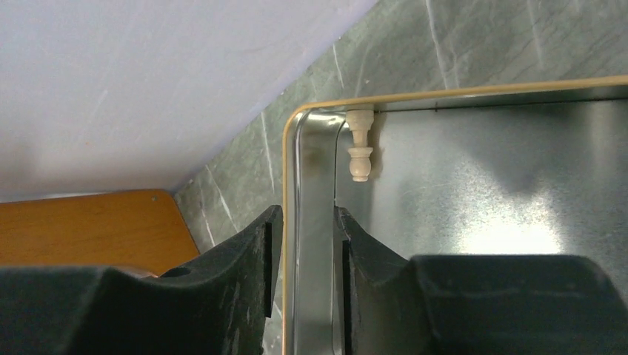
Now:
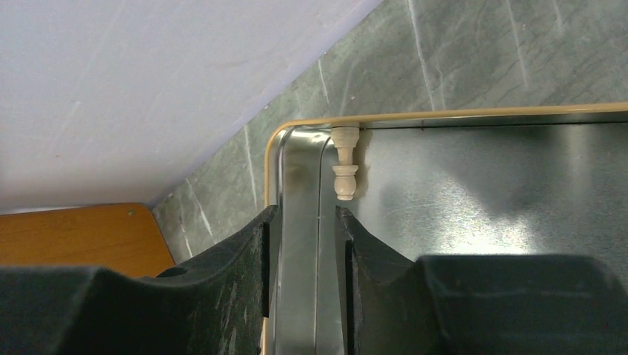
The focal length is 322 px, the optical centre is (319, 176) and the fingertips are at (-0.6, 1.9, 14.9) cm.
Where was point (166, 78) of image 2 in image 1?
[186, 67]
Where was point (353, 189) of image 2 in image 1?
[368, 170]
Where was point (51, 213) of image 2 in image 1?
[81, 198]
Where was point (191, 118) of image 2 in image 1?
[210, 106]
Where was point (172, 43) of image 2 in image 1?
[192, 32]
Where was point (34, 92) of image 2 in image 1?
[66, 83]
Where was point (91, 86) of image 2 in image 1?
[117, 76]
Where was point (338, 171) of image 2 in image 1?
[354, 154]
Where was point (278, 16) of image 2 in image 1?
[293, 3]
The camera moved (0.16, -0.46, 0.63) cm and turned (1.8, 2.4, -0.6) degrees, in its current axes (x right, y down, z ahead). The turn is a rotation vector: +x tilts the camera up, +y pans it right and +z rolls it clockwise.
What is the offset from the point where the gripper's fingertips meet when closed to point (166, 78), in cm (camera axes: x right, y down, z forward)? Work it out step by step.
In image 1: (186, 67)
Lens distortion: small
Without the rotation = (186, 67) rotated by (-1.8, -2.4, 0.6) degrees = (173, 75)
Parallax in x = 173 - 166 = 7 px, too small to triangulate
Estimated depth: about 19.5 cm
Right of the camera = (x - centre x) * depth / focal length = (166 - 319) * 19.5 / 322 = -9.3 cm
Down from the camera = (y - centre y) * depth / focal length = (78 - 176) * 19.5 / 322 = -5.9 cm
Offset = (right, down, depth) - fingertips = (-9.3, -5.9, 19.5) - (-0.6, 1.9, 14.9) = (-8.7, -7.8, 4.6) cm
Would closing now pinch that exact spot? no
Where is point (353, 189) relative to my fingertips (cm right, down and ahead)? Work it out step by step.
In image 1: (368, 170)
Lens distortion: small
Without the rotation = (368, 170) rotated by (-1.8, -2.4, 0.6) degrees = (354, 181)
Parallax in y = 181 - 189 = -8 px, too small to triangulate
Estimated depth: about 19.4 cm
Right of the camera = (x - centre x) * depth / focal length = (353 - 319) * 19.4 / 322 = 2.0 cm
Down from the camera = (y - centre y) * depth / focal length = (189 - 176) * 19.4 / 322 = 0.8 cm
Offset = (right, down, depth) - fingertips = (2.0, 0.8, 19.4) - (-0.6, 1.9, 14.9) = (2.6, -1.1, 4.5) cm
Would closing now pinch that exact spot? no
